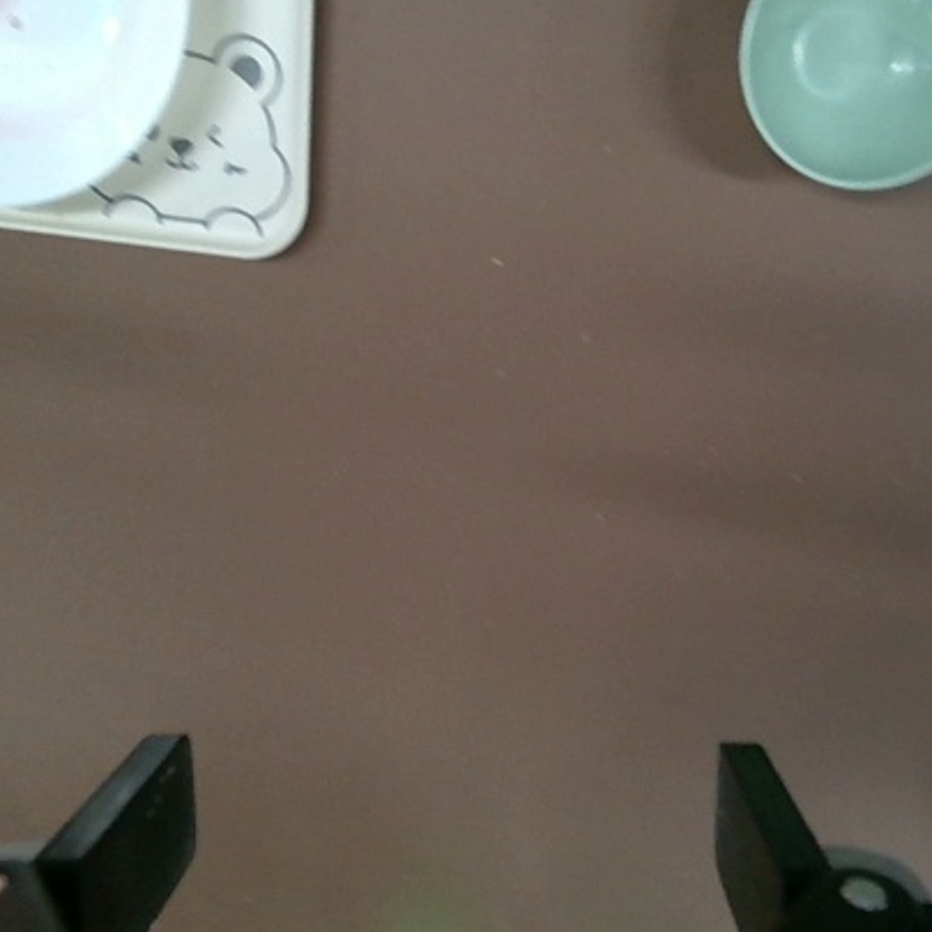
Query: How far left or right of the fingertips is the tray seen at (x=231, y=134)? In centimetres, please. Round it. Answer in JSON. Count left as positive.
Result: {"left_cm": 14}
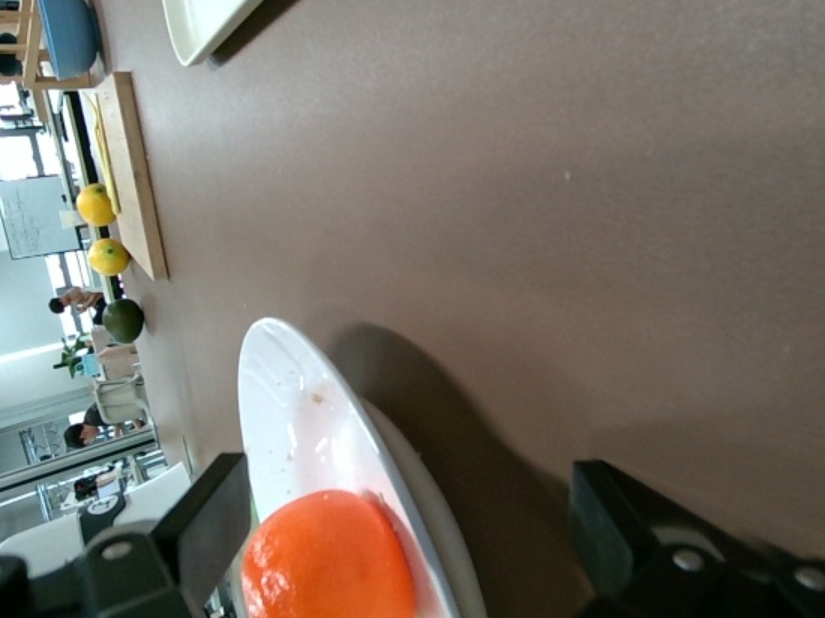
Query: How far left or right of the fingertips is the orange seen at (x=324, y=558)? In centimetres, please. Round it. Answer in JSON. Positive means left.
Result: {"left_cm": 4}
